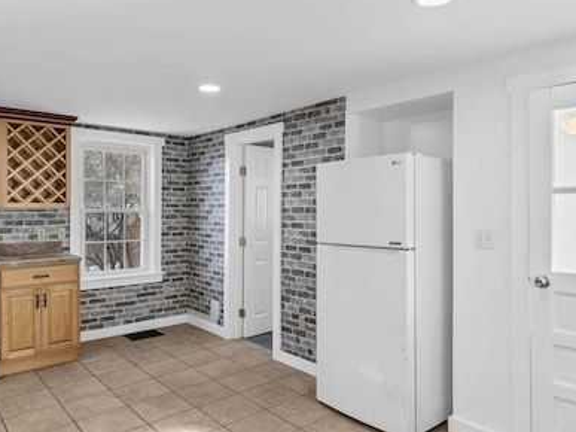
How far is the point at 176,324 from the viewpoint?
541 centimetres

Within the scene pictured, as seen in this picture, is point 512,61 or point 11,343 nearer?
point 512,61

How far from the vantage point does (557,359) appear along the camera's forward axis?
2.41m

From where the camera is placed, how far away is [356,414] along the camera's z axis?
2998mm

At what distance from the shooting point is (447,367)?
9.84 feet

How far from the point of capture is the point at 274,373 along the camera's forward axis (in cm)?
390

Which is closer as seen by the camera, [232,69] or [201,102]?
[232,69]

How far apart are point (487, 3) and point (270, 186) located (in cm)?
338

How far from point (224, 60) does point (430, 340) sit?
2.09 m

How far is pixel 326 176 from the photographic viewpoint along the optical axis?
317 cm

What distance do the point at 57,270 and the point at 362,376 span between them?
107 inches

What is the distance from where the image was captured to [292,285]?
4016mm

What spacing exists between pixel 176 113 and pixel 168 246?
1.77 meters

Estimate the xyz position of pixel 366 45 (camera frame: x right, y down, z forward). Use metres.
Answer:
(0.42, -0.90, 2.43)

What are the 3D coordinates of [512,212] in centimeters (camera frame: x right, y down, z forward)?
(123, -2, 254)

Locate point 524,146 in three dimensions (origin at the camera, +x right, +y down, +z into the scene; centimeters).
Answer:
(128, -38, 249)

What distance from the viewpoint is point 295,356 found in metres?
4.02

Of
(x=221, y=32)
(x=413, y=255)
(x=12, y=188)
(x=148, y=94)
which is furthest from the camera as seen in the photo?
(x=12, y=188)

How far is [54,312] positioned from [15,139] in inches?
61.7

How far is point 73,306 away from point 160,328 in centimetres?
131

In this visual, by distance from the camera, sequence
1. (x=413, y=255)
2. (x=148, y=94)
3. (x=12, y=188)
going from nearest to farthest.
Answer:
(x=413, y=255) < (x=148, y=94) < (x=12, y=188)

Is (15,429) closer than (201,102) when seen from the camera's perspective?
Yes

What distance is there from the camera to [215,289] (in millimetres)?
5093
